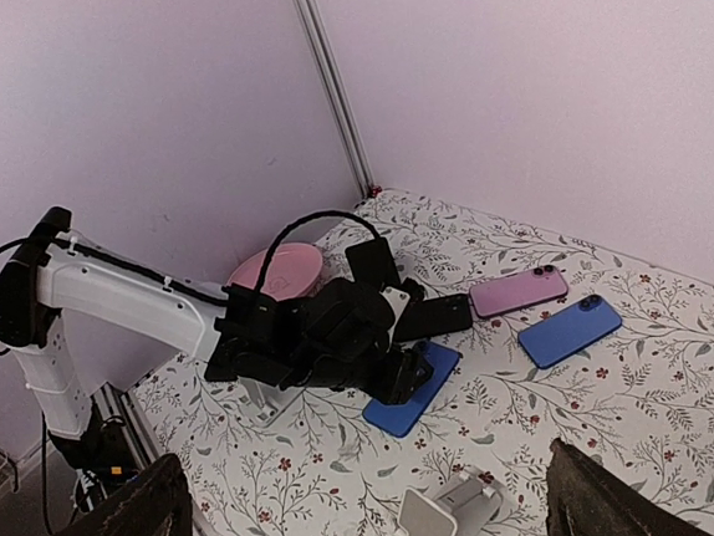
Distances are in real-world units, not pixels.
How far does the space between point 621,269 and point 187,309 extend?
61.0cm

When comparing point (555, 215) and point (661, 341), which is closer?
point (661, 341)

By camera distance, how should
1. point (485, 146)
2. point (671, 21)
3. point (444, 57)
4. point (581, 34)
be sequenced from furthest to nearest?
point (485, 146)
point (444, 57)
point (581, 34)
point (671, 21)

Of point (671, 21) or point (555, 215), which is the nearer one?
point (671, 21)

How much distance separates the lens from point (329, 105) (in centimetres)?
88.7

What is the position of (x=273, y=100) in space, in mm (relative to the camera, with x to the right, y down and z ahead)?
(-169, -337, 796)

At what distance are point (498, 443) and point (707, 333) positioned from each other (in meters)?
0.336

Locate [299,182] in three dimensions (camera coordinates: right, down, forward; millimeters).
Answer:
(-126, -186, 904)

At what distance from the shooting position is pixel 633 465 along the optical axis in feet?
1.199

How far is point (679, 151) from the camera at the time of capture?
43.5 cm

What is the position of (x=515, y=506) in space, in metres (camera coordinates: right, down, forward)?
(0.170, 0.258, 0.385)

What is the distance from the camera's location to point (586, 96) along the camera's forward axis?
49.9cm

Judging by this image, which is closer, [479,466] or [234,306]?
[234,306]

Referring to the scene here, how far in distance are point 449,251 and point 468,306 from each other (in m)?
0.149

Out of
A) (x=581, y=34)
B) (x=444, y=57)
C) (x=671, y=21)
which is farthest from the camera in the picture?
(x=444, y=57)

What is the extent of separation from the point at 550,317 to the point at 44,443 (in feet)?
2.330

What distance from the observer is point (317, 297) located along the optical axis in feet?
1.315

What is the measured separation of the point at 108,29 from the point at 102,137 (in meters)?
0.186

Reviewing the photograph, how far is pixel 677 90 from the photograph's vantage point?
39.0 centimetres

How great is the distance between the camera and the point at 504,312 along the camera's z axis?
0.593 m

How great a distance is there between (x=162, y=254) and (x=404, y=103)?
545 millimetres

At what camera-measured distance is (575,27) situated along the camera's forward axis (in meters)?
0.446

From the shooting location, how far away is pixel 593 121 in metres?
0.514
